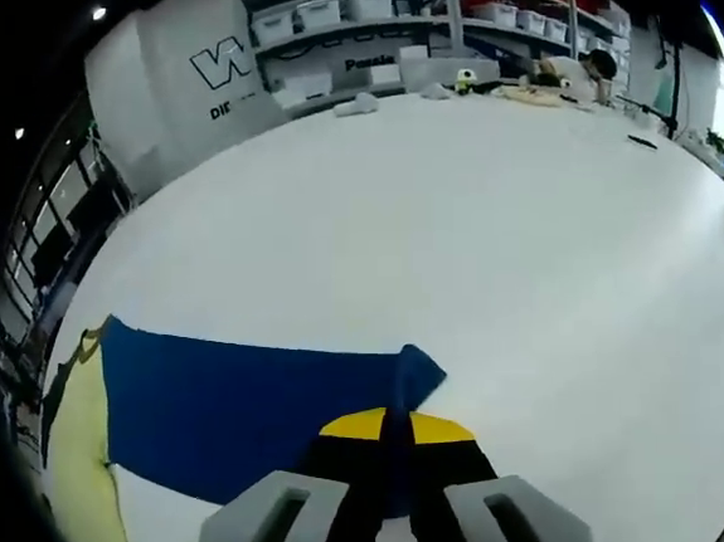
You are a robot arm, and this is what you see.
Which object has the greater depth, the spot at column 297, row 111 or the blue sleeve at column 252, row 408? spot at column 297, row 111
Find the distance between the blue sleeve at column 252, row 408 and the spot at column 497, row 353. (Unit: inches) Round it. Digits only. 5
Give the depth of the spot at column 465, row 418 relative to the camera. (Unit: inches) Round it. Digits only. 4
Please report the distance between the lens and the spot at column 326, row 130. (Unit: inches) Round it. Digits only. 22
